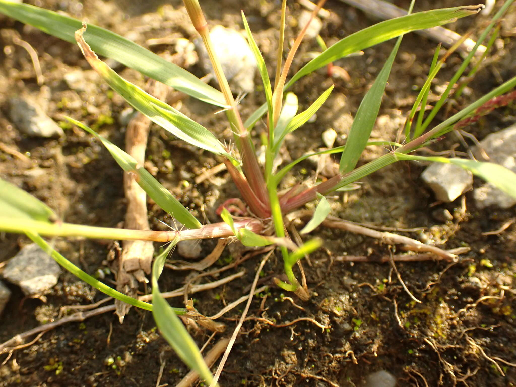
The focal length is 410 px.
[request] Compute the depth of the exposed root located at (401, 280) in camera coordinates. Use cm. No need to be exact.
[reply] Approximately 11 cm.
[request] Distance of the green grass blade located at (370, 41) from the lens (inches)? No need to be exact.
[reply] That's 4 in.
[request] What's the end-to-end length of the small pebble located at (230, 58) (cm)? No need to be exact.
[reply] It's 2 cm long.
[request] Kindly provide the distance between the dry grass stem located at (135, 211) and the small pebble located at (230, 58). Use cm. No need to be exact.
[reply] It's about 6 cm.
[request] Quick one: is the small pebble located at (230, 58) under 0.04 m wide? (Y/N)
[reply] Y
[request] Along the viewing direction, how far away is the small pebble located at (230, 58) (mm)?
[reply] Roughly 134 mm.
